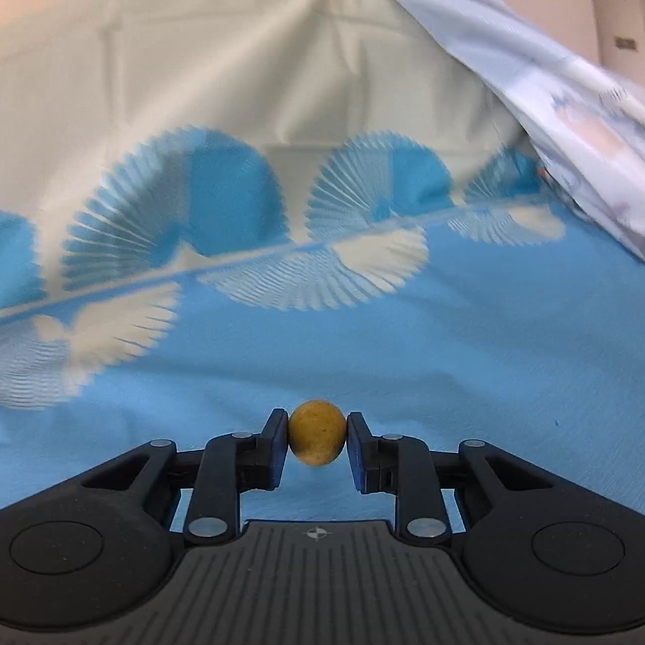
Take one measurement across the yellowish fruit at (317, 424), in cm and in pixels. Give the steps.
Actual size ~ 2.3 cm
Edge pixels: (317, 400), (317, 466)
Size in pixels = 466 - 400 = 66 px
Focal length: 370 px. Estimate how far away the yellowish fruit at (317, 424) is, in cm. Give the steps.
Distance = focal length * actual size / size in pixels = 370 * 2.3 / 66 = 12.9 cm
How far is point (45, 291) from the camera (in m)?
0.315
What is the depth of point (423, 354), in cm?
26.9
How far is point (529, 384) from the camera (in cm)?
22.9
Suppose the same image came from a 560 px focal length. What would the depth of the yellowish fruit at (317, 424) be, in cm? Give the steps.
Distance = focal length * actual size / size in pixels = 560 * 2.3 / 66 = 19.5 cm
